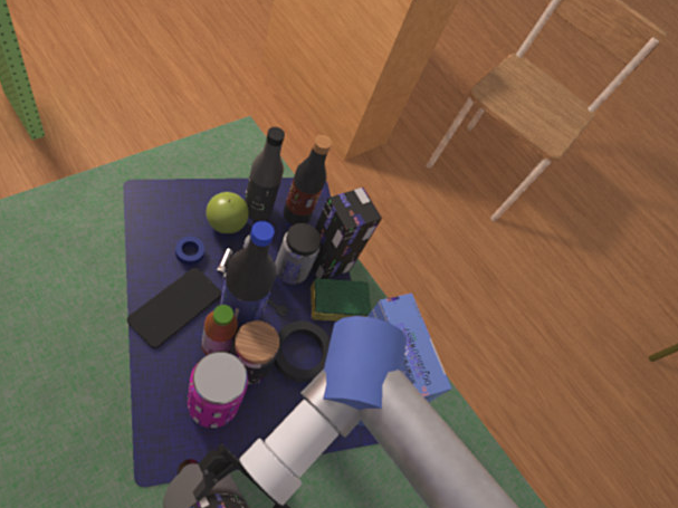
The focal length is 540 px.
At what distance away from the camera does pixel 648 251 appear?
102.20 inches

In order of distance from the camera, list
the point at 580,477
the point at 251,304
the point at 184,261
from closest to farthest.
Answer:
1. the point at 251,304
2. the point at 184,261
3. the point at 580,477

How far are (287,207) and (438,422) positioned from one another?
23.91 inches

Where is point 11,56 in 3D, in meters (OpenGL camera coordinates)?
(-1.029, 0.621, -1.688)

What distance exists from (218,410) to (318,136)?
0.482 metres

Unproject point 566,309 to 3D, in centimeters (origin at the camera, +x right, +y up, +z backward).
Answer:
(96.6, -23.7, -228.7)

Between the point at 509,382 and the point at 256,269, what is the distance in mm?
1541

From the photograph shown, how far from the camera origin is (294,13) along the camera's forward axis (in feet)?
7.214

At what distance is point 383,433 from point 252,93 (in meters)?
2.093

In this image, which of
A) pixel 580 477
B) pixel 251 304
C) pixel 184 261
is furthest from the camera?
pixel 580 477

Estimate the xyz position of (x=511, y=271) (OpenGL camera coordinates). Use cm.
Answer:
(73.6, -7.7, -230.8)

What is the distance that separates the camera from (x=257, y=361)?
0.830 m

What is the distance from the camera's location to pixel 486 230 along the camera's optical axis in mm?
2387

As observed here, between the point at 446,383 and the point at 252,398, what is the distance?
13.16 inches

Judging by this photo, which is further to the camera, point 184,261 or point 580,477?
point 580,477

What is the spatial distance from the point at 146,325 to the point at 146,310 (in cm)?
2.7

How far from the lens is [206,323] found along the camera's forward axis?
2.812 ft

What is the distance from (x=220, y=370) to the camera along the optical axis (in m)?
0.780

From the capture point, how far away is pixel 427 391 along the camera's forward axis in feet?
2.564

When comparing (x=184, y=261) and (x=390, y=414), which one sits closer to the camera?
(x=390, y=414)

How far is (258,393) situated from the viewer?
3.037 feet

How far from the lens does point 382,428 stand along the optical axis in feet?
1.946

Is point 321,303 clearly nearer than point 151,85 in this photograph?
Yes
